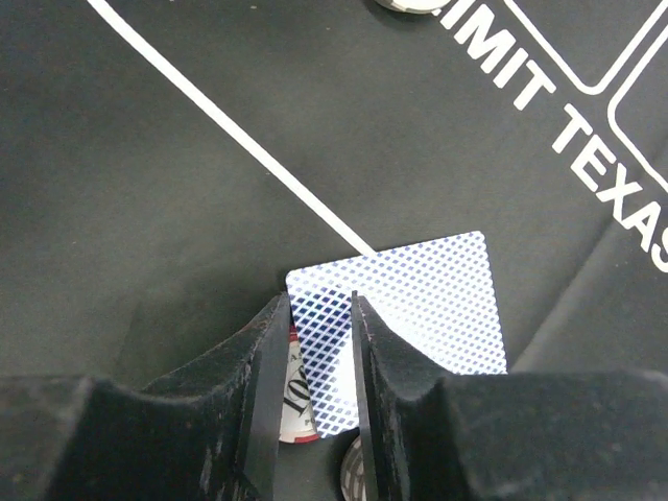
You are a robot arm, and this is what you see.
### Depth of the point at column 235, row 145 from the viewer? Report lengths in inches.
The depth is 5.9in.

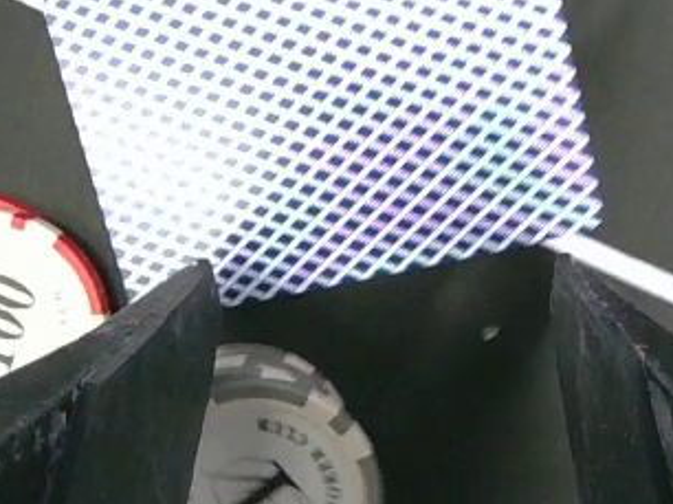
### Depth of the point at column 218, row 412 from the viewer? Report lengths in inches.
The depth is 5.9in.

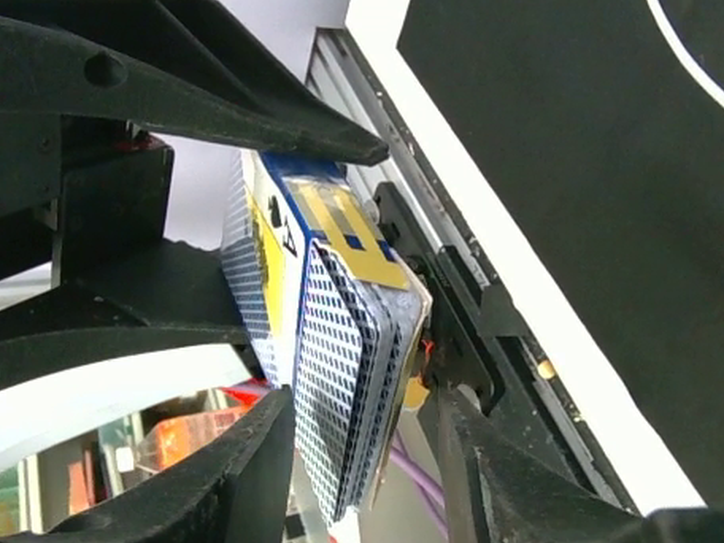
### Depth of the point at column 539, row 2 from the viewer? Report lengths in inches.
The depth is 12.8in.

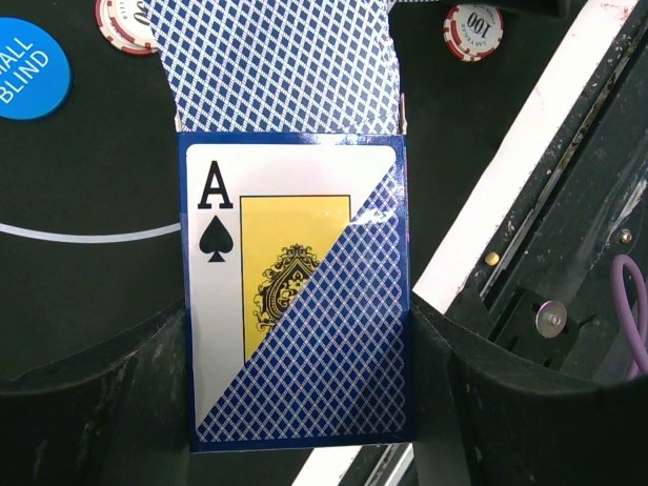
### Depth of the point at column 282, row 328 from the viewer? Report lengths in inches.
The depth is 4.3in.

